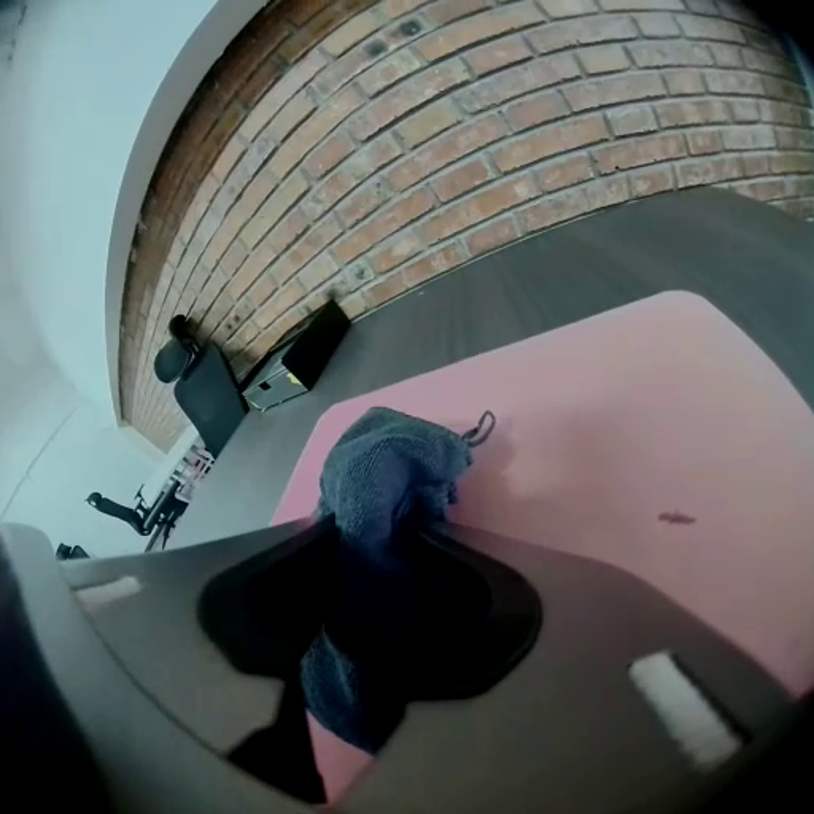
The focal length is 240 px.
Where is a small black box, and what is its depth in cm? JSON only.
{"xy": [290, 369], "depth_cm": 41.7}
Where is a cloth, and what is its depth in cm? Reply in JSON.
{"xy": [393, 471], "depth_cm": 10.0}
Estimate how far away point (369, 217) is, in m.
0.41
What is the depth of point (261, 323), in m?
0.68
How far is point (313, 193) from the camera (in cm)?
39.6
